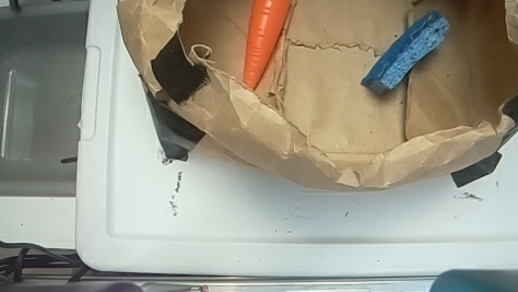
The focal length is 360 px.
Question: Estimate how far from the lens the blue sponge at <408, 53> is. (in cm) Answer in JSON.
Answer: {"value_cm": 26.8}

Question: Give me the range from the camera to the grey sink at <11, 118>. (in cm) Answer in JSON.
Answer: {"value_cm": 32.0}

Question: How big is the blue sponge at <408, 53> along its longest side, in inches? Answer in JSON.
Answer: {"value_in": 2.9}

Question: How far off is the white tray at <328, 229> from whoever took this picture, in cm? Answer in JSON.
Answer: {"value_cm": 28.7}

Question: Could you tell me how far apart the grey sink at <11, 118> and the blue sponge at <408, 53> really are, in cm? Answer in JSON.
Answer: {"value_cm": 35.2}

